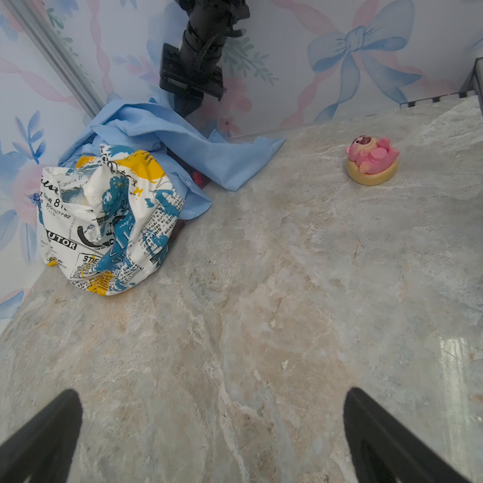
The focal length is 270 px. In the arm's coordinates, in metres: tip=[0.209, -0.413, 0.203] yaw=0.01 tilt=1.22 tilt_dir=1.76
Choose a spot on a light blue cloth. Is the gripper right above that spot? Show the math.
Light blue cloth: at (144, 126)
Where the gripper would land: (310, 456)
Error right in the picture ~ -0.139 m
Error up in the picture ~ 0.389 m
Picture right, in the arm's axes = (cos(yaw), sin(yaw)) = (cos(0.01), sin(0.01)) = (1.000, 0.010)
Picture up, in the arm's axes = (-sin(yaw), cos(yaw)) = (-0.010, 1.000)
Move = error right * picture right + error up * picture up = -0.139 * (1.000, 0.010) + 0.389 * (-0.010, 1.000) = (-0.143, 0.388) m
New position = tip + move = (0.209, -0.413) + (-0.143, 0.388) = (0.066, -0.025) m
Length of the move = sqrt((-0.143)**2 + 0.388**2) = 0.414 m
Lined up (within 0.02 m)? 0.414 >= 0.02, so no
